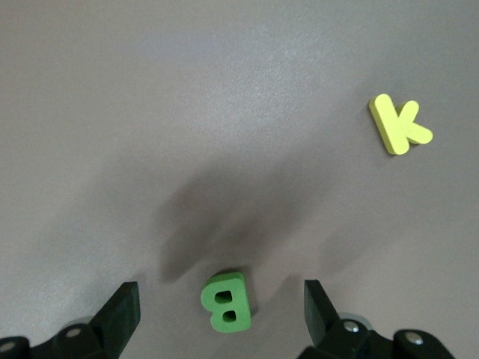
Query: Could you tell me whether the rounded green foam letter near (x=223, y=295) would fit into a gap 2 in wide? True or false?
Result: True
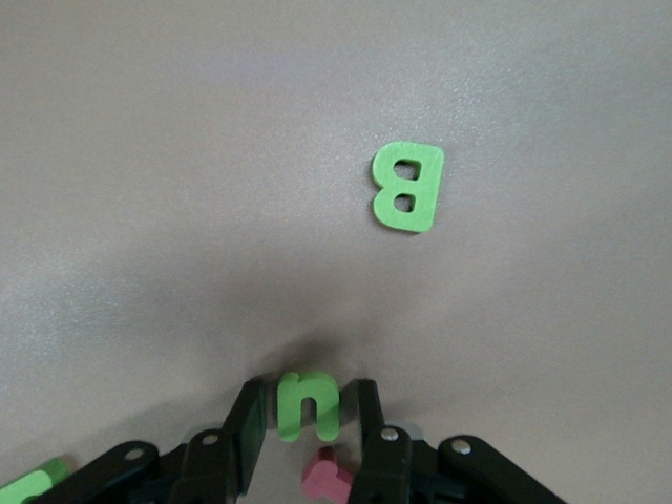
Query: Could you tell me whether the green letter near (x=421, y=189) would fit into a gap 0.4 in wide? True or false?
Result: False
